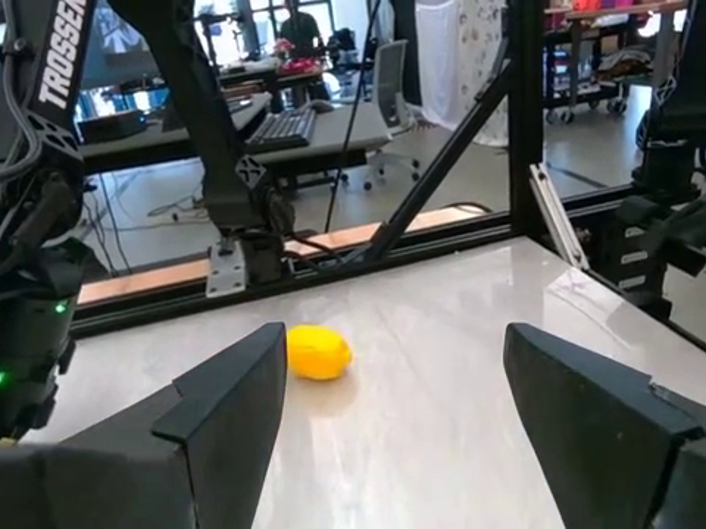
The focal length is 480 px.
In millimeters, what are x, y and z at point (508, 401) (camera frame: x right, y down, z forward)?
(128, 114, 391)

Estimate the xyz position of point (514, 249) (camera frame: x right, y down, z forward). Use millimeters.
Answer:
(214, -20, 632)

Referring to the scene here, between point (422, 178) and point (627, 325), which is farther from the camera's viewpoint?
point (422, 178)

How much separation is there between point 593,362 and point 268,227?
54.4cm

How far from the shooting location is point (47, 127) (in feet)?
1.05

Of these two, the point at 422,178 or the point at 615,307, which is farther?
the point at 422,178

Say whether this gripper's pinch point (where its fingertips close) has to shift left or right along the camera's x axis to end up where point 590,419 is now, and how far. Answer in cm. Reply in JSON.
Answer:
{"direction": "right", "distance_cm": 2.7}

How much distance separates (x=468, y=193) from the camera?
3000 millimetres

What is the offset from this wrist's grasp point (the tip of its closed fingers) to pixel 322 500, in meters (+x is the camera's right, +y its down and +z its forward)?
(-0.032, 0.146, 0.224)

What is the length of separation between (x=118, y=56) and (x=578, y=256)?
111.3 cm

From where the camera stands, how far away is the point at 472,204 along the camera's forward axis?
0.79 metres

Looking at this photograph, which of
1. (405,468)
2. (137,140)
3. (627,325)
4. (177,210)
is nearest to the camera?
(405,468)

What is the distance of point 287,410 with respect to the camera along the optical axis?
16.54 inches

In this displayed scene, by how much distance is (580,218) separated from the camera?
67.1cm

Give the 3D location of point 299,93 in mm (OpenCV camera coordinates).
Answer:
(-365, -1167, 3258)

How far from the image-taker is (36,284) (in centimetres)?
30.5

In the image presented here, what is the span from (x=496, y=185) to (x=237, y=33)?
225.9 cm

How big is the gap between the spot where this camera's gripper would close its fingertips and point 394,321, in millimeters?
416

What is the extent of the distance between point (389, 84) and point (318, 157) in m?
2.65

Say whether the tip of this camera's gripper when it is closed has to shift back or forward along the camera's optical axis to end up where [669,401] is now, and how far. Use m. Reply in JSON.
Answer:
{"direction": "back", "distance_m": 0.042}

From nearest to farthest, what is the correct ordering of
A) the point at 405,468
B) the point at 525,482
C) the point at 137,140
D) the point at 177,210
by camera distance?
the point at 525,482
the point at 405,468
the point at 137,140
the point at 177,210

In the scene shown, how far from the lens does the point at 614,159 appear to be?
10.294 ft

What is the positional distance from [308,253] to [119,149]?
2.152 feet

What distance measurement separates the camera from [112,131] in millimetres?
1121

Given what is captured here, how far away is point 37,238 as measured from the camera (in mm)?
293

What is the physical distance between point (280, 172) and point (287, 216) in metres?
0.54

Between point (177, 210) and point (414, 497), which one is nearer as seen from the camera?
point (414, 497)
